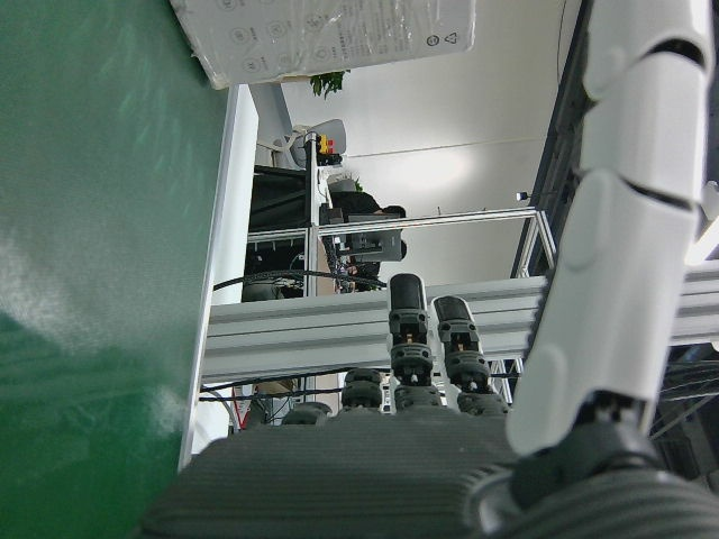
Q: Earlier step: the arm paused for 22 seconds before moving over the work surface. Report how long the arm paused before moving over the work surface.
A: 22 seconds
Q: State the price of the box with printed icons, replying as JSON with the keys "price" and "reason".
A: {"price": null, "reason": "The price can't be told from the photo."}
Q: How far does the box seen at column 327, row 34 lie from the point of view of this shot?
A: about 31 centimetres
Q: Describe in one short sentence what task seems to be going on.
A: A robot hand seems to be working near a box on a green surface, perhaps about to handle it.
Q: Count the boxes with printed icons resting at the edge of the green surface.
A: One box
